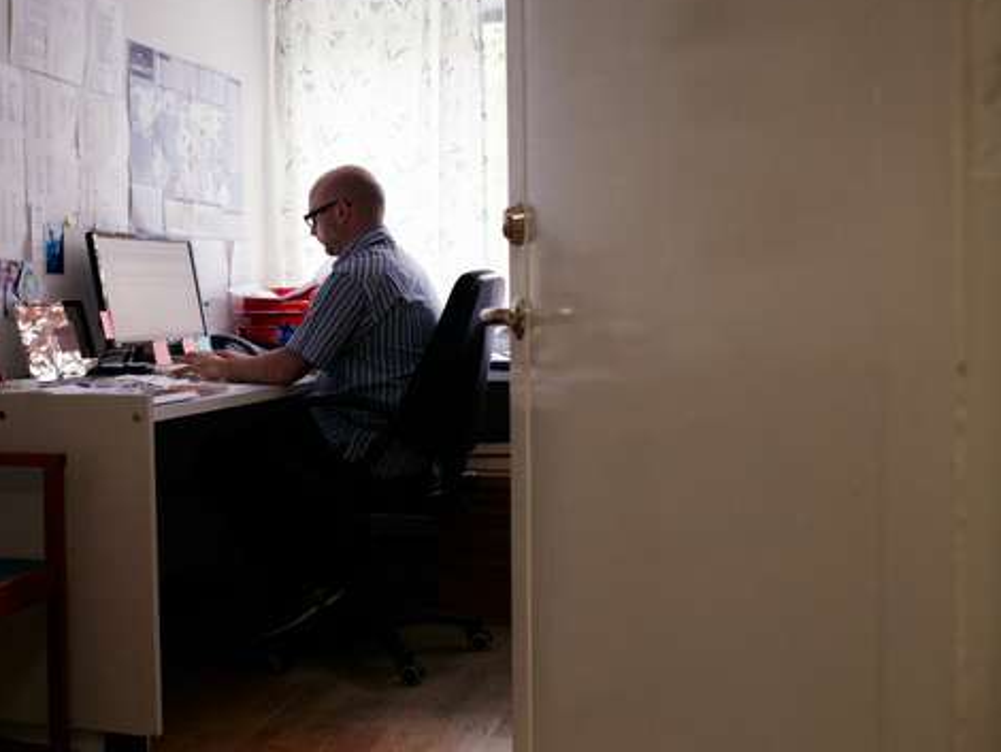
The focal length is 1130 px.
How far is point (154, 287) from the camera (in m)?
3.012
